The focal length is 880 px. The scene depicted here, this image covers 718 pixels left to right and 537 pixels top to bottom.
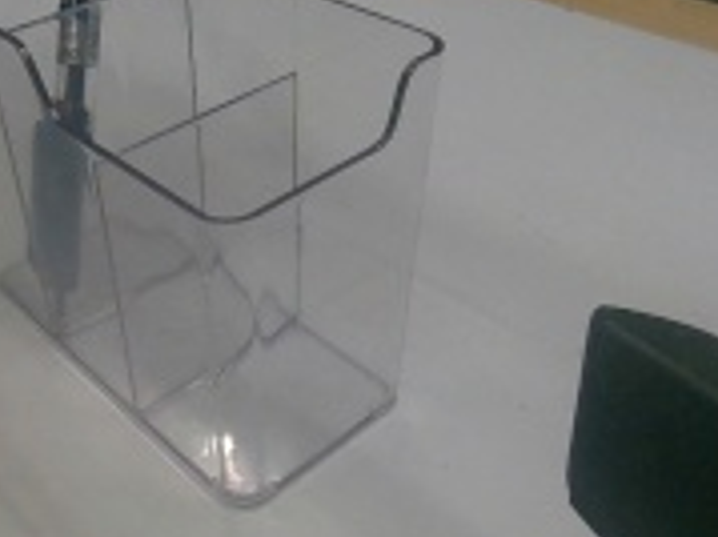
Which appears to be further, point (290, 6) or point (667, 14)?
point (667, 14)

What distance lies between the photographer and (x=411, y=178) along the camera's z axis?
0.625 feet

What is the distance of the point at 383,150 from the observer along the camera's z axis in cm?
17.6

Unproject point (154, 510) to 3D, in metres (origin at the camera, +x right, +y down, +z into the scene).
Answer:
(-0.050, 0.060, 0.207)

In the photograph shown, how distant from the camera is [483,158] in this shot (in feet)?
1.12

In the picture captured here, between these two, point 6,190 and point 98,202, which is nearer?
point 98,202

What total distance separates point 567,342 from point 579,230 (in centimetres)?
5.7

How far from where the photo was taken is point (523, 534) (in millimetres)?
212

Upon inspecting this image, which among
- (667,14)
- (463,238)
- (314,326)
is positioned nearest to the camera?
(314,326)

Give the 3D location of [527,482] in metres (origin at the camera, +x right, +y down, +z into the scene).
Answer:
(0.040, 0.053, 0.225)

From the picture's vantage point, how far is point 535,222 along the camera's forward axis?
1.021 feet

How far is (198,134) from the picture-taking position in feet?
0.64

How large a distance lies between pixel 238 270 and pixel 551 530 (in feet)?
0.34

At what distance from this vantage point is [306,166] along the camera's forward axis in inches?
8.82

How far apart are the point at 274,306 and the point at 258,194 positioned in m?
0.05

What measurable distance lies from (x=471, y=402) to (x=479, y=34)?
23.4cm

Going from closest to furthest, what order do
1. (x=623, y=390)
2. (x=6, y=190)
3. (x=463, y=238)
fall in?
(x=623, y=390), (x=6, y=190), (x=463, y=238)

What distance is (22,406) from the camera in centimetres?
22.9

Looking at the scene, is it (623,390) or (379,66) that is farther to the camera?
(379,66)

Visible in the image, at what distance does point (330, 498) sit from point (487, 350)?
0.07 metres

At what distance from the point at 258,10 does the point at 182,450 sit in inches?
4.31

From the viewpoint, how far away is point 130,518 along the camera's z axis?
8.03 inches

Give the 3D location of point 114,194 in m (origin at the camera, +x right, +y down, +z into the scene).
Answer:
(-0.050, -0.015, 0.175)
